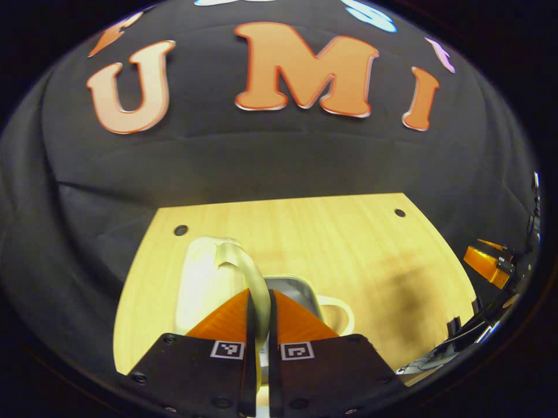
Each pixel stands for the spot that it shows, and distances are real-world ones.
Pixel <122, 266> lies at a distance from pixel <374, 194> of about 128 centimetres.
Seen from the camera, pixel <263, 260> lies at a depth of 51 centimetres.
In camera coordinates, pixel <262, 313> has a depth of 11 centimetres.
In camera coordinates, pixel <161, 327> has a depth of 29 centimetres.
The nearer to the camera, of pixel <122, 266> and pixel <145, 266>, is pixel <145, 266>.
